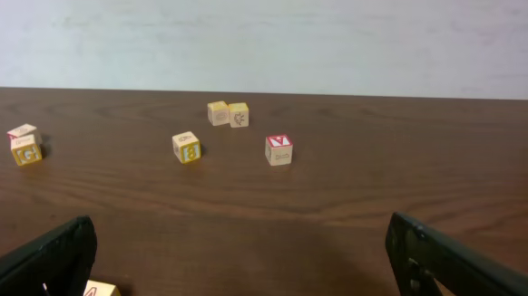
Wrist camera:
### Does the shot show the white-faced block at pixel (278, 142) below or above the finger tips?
Above

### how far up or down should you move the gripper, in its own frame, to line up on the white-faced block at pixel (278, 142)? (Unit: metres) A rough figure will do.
0.10 metres down

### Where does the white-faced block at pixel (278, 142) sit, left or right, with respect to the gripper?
Right

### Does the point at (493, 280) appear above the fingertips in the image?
No

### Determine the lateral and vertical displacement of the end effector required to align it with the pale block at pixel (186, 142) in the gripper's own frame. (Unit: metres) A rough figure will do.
0.07 metres left; 0.11 metres down

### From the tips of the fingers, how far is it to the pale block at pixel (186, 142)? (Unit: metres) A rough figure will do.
0.31 metres

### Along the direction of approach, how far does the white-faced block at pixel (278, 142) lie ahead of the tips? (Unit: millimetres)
273 millimetres

